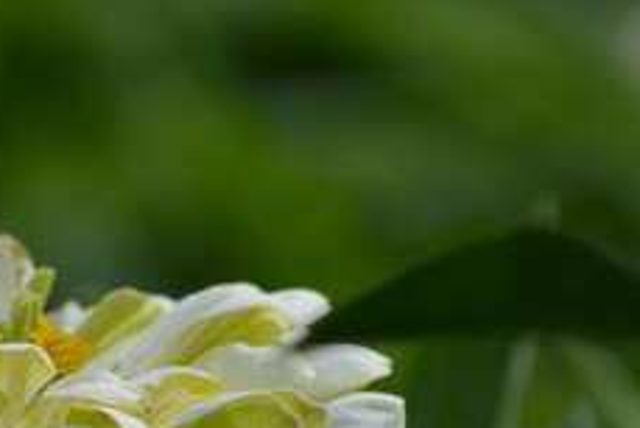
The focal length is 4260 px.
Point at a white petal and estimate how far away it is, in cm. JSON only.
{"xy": [297, 367], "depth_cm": 35.2}
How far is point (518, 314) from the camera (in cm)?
41.8
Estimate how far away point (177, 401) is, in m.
0.347
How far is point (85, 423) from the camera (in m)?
0.340
